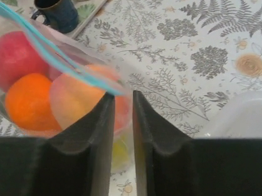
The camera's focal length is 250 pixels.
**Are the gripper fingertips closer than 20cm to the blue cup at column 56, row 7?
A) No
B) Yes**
A

